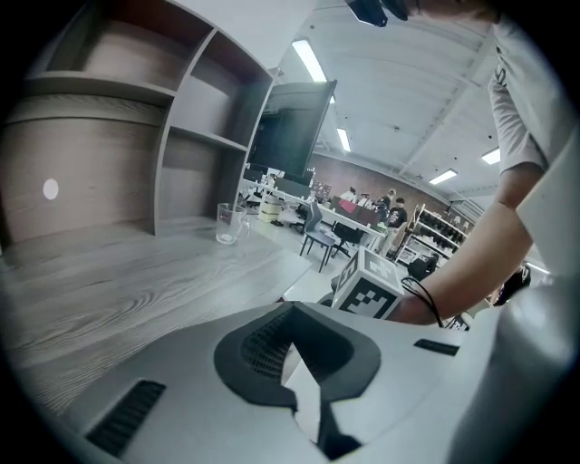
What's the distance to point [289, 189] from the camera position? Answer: 2.625 metres
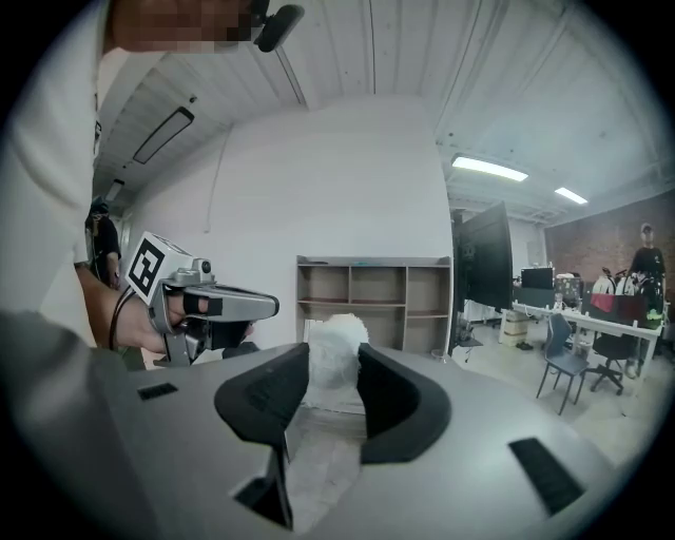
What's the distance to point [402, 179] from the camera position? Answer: 0.982 metres
